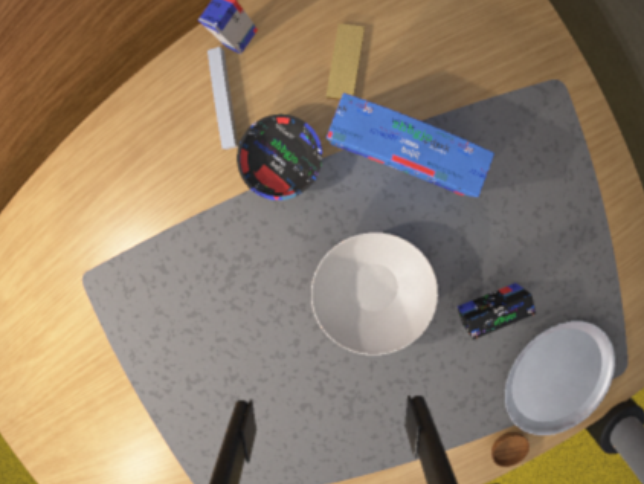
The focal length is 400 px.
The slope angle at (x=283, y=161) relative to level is 0°.
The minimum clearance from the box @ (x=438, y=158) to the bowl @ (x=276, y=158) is 0.010 m.
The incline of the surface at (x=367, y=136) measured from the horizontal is 0°.
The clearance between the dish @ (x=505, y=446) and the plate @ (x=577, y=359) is 0.010 m.
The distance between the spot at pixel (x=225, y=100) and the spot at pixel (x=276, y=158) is 0.091 m.
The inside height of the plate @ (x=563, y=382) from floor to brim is 0.013 m.
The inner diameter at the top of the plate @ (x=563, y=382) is 0.168 m.
